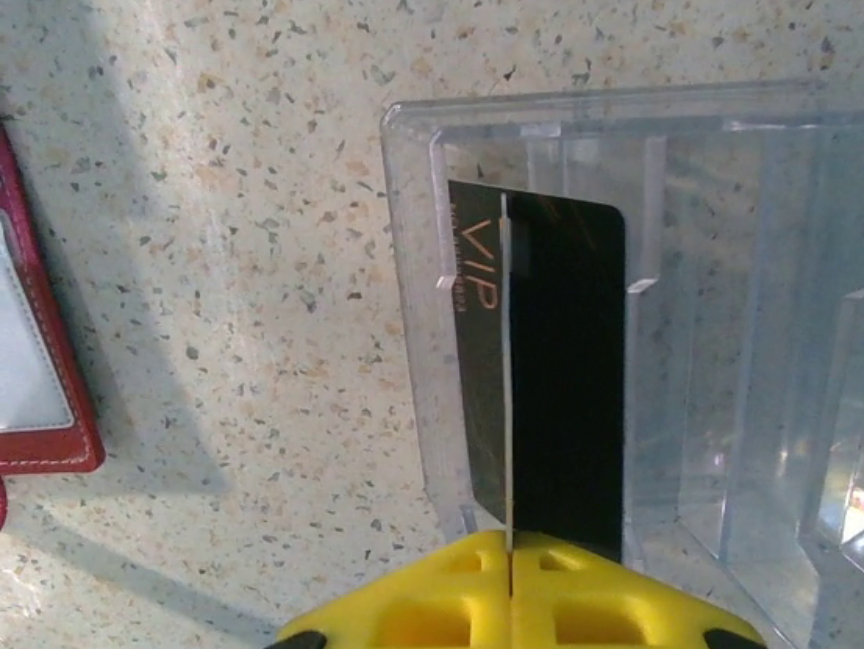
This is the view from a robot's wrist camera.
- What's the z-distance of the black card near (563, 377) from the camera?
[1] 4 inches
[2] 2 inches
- 1
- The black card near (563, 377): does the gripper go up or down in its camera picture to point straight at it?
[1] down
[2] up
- 2
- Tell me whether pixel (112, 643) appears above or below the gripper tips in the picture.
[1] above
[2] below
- 2
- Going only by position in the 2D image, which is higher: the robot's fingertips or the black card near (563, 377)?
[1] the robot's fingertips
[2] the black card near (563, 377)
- 2
